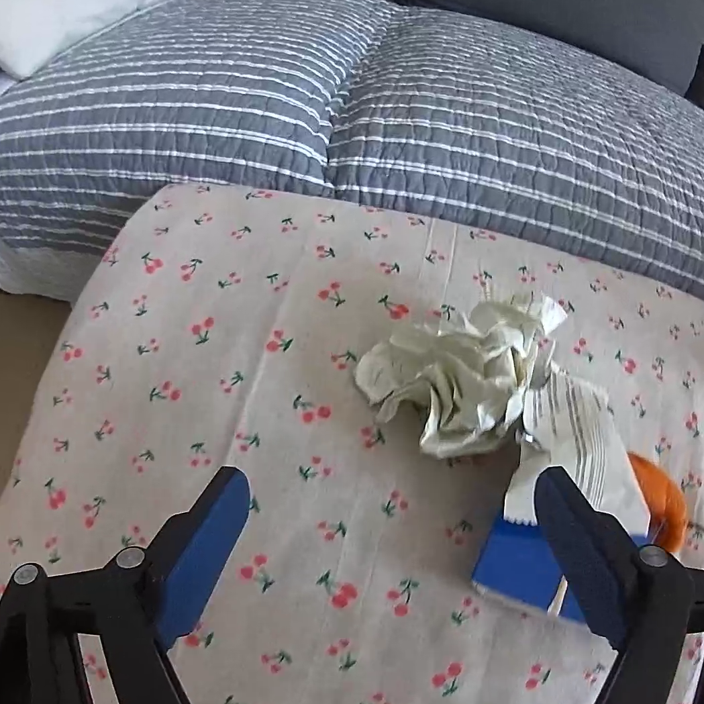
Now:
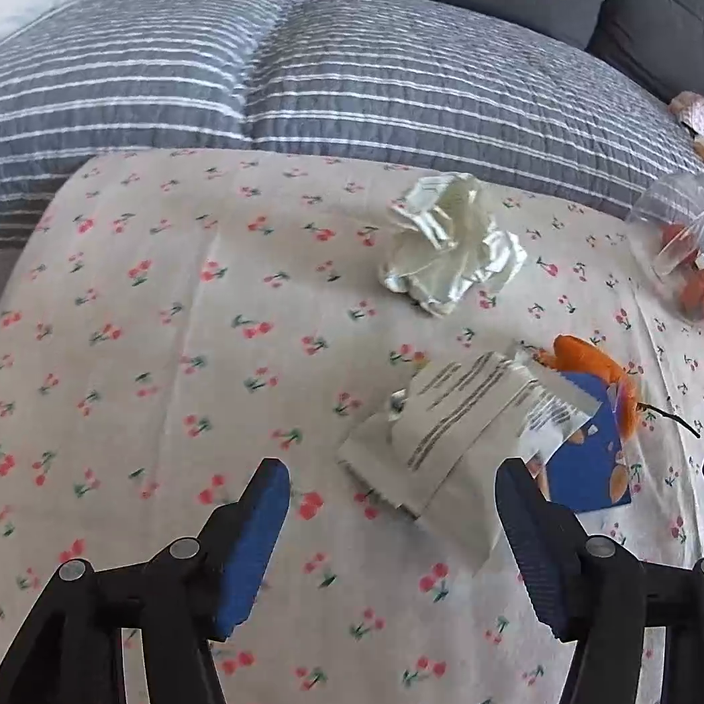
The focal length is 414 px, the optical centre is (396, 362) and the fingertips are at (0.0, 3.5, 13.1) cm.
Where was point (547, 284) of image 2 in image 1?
[623, 383]
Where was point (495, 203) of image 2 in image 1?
[582, 286]
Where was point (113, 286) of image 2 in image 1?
[176, 340]
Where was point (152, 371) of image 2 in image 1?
[207, 441]
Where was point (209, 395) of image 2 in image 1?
[261, 477]
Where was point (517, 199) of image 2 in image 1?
[604, 281]
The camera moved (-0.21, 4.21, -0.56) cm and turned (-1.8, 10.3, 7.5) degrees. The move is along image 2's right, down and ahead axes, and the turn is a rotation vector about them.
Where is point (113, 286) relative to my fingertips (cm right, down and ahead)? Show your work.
Match in image 1: (176, 340)
Lens distortion: too large to triangulate
Estimated depth: about 18.6 cm
Right of the camera: about -15.5 cm
Down from the camera: about -4.2 cm
From the fingertips = (right, down, depth) - fingertips = (-15.5, -4.2, 18.6) - (0.0, 3.5, 13.1) = (-15.5, -7.7, 5.5) cm
Between the fingers? no
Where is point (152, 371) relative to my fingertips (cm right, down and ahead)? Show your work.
Match in image 1: (207, 441)
Lens distortion: too large to triangulate
Estimated depth: about 17.1 cm
Right of the camera: about -11.5 cm
Down from the camera: about 0.4 cm
From the fingertips = (right, down, depth) - fingertips = (-11.5, 0.4, 17.1) - (0.0, 3.5, 13.1) = (-11.5, -3.1, 4.0) cm
Between the fingers? no
